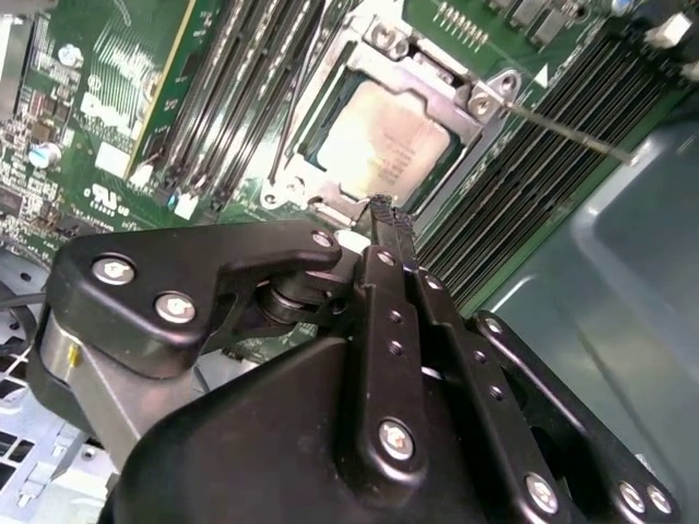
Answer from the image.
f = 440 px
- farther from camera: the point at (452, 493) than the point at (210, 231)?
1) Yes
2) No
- 2) No
